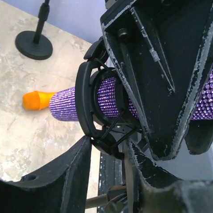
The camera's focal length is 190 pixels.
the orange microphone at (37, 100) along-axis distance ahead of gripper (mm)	240
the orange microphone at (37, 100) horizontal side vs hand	left
